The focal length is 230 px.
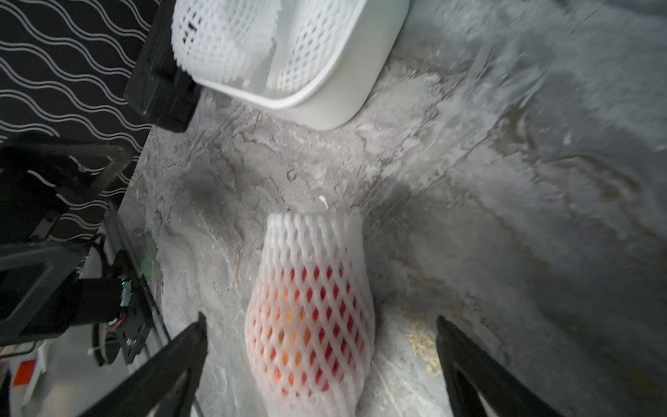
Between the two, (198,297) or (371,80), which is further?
(198,297)

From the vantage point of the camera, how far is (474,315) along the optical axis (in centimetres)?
13.3

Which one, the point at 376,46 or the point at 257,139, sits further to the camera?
the point at 257,139

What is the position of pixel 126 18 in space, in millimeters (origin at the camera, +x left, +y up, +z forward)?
(407, 358, 482)

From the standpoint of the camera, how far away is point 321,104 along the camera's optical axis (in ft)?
0.570

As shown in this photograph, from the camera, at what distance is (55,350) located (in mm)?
545

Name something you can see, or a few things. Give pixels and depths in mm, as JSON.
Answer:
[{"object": "netted apple", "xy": [310, 313], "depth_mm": 124}]

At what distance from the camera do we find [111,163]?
224 millimetres

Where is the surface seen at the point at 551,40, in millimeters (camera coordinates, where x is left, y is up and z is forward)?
(-138, 92, 141)

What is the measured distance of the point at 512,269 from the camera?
12.8 centimetres

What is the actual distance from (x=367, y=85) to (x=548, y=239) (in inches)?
5.85

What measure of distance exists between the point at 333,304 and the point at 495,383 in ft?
0.243

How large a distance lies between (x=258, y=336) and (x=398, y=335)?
0.089 metres

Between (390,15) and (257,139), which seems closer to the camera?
(390,15)

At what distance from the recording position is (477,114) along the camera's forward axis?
15.5cm

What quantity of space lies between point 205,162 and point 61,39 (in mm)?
394

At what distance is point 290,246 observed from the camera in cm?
13.5

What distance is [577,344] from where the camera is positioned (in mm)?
109
